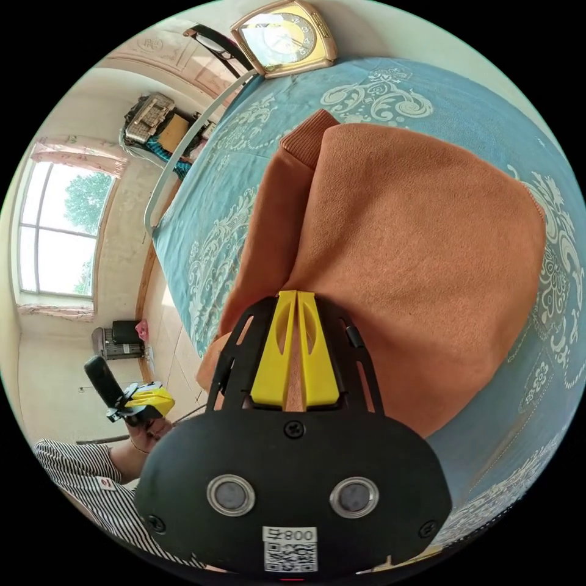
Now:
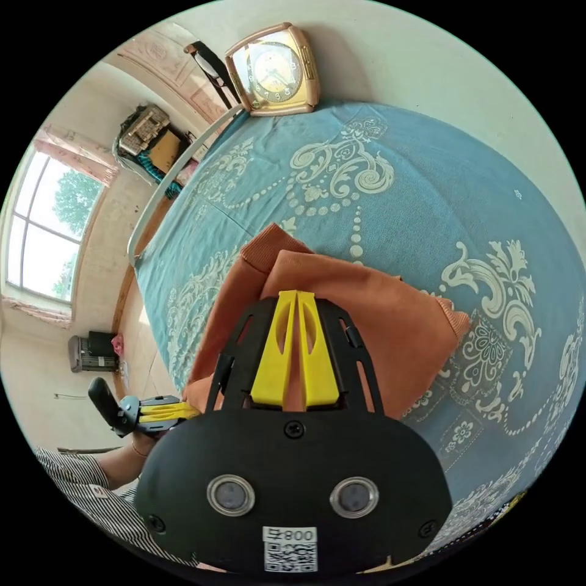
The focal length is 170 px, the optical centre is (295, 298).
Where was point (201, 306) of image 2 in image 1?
[229, 249]
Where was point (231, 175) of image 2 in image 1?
[254, 124]
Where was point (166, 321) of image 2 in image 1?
[187, 280]
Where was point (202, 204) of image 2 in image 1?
[225, 155]
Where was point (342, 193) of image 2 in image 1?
[386, 117]
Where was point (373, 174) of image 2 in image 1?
[412, 104]
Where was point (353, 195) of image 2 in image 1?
[398, 118]
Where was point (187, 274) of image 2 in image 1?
[211, 222]
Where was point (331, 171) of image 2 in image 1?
[368, 102]
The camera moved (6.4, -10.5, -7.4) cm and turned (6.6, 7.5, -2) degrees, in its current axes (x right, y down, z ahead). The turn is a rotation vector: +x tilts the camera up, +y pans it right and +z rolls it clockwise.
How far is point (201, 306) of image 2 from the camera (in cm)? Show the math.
In image 1: (229, 249)
Lens distortion: too large to triangulate
Estimated depth ≈ 44.8 cm
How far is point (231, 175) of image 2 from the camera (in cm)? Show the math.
In image 1: (254, 124)
Lens distortion: too large to triangulate
Estimated depth ≈ 52.8 cm
